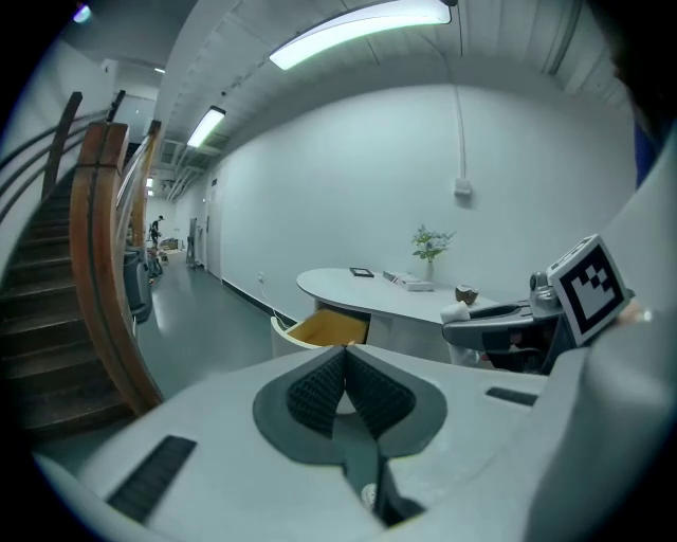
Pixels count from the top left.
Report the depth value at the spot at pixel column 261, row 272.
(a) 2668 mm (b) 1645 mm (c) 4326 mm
(b) 1645 mm
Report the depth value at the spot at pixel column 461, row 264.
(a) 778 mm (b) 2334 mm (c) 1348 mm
(a) 778 mm
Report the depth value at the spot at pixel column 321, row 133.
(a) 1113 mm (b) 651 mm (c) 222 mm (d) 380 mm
(a) 1113 mm
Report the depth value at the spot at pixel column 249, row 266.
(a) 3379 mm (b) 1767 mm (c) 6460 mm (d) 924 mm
(b) 1767 mm
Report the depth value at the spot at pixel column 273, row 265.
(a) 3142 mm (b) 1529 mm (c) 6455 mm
(b) 1529 mm
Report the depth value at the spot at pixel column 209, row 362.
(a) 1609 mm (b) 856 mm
(b) 856 mm
